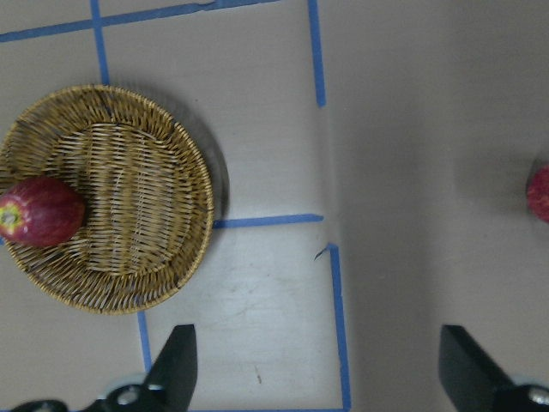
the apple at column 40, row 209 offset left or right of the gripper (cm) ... 25 left
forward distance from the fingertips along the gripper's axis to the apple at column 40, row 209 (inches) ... 9
